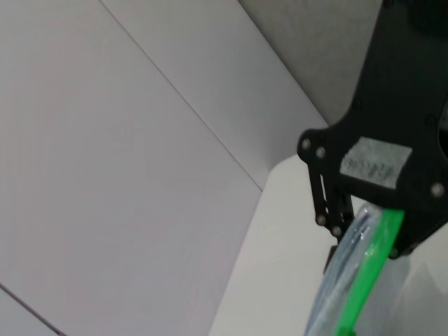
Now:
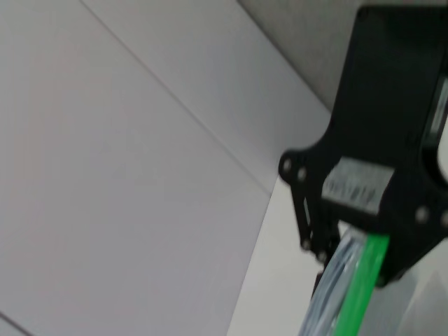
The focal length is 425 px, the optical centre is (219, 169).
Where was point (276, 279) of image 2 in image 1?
[266, 273]
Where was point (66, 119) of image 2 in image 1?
[67, 102]
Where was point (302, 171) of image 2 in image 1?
[321, 149]
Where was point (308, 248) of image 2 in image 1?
[322, 223]
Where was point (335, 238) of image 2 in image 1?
[349, 215]
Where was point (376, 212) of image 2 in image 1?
[393, 187]
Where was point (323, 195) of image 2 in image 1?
[341, 172]
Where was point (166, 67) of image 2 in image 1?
[167, 59]
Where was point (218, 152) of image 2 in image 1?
[214, 147]
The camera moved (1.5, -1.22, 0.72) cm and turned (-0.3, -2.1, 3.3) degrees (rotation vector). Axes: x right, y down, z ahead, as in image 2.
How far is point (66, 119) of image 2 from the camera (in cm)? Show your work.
Match in image 1: (67, 102)
Lens distortion: small
Without the rotation = (67, 102) rotated by (0.3, 2.1, -3.3) degrees = (81, 109)
Disparity in x = 81 - 66 = 15 px
Pixels from centre = 81 - 219 = -138 px
Depth = (focal length × move right - pixels from centre × move ahead) / disparity = (425 × 1.5 - (-138) × 0.72) / 15 = (637.5 - (-99.36)) / 15 = 736.86 / 15 = 49.1 cm
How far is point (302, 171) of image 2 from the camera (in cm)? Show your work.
Match in image 1: (321, 149)
Lens distortion: small
Without the rotation = (321, 149) rotated by (0.3, 2.1, -3.3) degrees = (336, 140)
Disparity in x = 336 - 302 = 34 px
Pixels from centre = 336 - 219 = 117 px
Depth = (focal length × move right - pixels from centre × move ahead) / disparity = (425 × 1.5 - 117 × 0.72) / 34 = (637.5 - 84.24) / 34 = 553.26 / 34 = 16.3 cm
